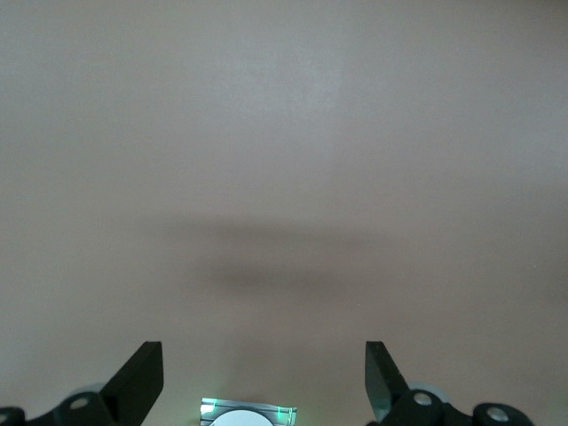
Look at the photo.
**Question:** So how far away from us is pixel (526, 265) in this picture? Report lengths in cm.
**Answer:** 64.2

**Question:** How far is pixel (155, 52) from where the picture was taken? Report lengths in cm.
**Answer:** 56.0

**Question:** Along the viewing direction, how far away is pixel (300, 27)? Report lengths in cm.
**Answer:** 55.3

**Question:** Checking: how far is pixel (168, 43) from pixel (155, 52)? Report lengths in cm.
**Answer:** 2.5

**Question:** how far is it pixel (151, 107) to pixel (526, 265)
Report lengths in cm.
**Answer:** 73.8

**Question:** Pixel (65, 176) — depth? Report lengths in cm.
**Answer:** 60.1

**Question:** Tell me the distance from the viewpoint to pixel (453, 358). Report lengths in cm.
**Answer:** 68.2

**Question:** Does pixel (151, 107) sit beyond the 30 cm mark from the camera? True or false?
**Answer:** True

